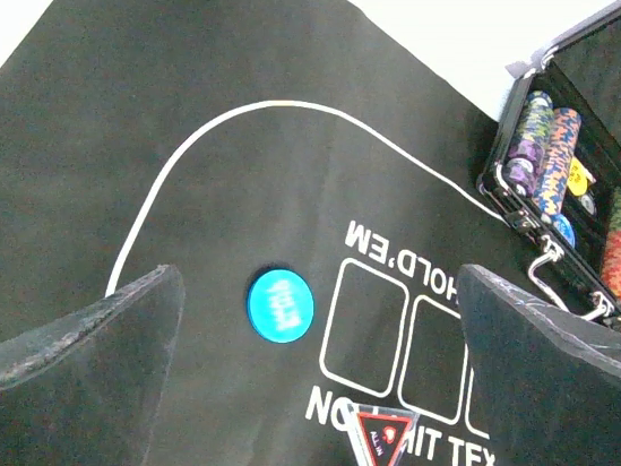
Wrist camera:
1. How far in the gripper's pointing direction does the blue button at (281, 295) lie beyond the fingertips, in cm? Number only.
9.3
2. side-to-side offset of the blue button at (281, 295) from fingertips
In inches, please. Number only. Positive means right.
-1.0
